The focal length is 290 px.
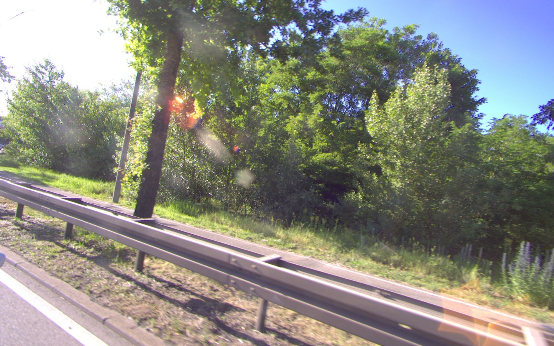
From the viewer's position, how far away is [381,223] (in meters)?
10.2

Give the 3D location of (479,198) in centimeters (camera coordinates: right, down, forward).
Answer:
(657, 80, 941)

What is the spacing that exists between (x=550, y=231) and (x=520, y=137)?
27.7m

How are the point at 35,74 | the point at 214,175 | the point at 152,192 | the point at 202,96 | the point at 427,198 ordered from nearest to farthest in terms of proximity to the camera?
the point at 152,192 → the point at 202,96 → the point at 427,198 → the point at 214,175 → the point at 35,74

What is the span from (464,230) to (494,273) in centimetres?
144

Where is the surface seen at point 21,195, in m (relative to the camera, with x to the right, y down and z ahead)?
(-4.47, 0.38, 5.12)

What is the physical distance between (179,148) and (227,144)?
2432mm

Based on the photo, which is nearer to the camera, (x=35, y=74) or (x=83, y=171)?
(x=83, y=171)

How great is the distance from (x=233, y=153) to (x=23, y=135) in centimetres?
1837

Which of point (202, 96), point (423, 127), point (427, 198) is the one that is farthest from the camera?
point (427, 198)

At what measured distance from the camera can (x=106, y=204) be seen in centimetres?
1018

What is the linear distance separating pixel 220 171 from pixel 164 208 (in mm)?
2535

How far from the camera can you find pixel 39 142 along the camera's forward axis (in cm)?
2000

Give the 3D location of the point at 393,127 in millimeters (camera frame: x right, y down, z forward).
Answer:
(3943, -1462, 9873)

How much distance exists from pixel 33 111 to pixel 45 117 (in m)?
0.83

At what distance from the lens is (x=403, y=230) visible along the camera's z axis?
10.6m

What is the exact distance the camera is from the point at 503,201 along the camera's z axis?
29.8ft

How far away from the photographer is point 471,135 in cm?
998

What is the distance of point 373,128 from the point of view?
439 inches

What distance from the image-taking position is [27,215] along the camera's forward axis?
6.51 meters

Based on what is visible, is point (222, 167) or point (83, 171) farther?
point (83, 171)

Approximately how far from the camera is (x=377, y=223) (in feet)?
36.1

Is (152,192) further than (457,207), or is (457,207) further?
(457,207)
